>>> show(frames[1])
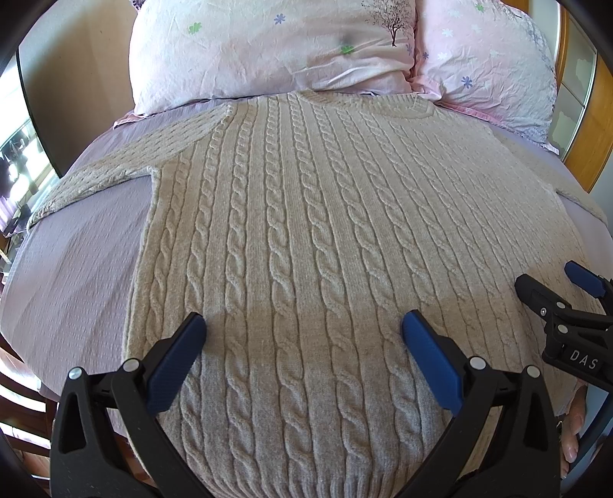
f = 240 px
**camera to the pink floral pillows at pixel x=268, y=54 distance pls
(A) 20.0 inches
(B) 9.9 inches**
(B)

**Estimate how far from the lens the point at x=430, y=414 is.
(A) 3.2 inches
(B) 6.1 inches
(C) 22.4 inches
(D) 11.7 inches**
(A)

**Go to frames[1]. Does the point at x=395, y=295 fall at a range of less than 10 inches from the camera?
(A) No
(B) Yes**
(B)

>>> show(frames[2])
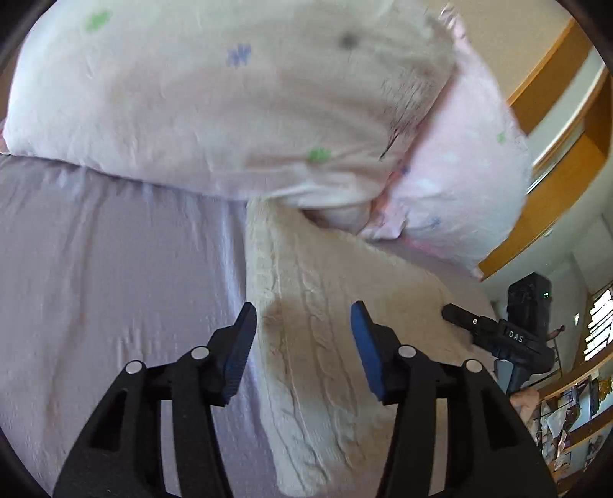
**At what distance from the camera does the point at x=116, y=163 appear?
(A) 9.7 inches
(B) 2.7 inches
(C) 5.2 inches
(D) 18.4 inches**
(C)

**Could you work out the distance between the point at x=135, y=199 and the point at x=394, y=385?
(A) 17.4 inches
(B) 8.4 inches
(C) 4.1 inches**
(B)

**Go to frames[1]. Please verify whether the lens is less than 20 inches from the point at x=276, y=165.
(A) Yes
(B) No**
(A)

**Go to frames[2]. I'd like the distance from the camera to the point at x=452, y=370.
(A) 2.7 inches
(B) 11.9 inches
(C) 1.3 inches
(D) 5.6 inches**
(A)

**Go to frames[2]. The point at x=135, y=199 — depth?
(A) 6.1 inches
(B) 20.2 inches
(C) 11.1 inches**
(A)

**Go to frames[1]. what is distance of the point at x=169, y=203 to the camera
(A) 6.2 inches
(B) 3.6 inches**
(A)

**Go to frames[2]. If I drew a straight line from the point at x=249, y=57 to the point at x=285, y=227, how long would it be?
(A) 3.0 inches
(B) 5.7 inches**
(B)

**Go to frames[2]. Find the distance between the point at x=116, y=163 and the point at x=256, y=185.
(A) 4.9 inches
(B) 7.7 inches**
(A)

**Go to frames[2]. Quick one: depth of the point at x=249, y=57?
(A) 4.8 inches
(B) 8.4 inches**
(A)

